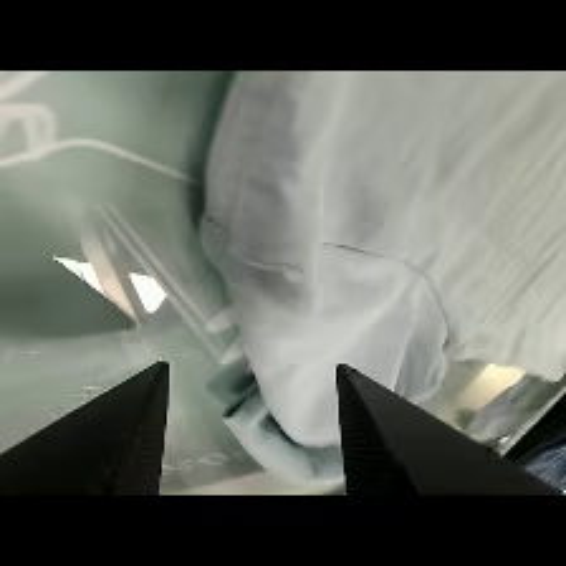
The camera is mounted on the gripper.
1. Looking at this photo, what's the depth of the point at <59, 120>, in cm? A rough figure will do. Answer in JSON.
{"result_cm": 12}
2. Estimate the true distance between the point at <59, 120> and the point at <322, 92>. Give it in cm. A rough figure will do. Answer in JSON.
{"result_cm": 7}
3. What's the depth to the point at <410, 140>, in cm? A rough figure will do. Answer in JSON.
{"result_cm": 20}
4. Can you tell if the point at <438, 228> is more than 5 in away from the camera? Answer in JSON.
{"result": true}
